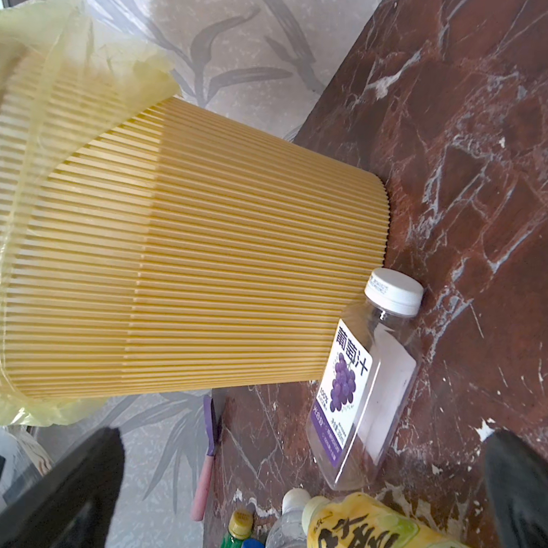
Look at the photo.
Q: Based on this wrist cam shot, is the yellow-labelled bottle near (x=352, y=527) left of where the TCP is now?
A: No.
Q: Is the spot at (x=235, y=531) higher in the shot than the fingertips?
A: No.
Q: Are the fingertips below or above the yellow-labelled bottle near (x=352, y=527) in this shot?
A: Above.
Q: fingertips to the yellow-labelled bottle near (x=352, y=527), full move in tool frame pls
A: Right by 37 mm / down by 172 mm / forward by 67 mm.
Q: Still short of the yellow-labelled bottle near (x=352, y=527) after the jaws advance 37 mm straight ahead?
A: Yes.
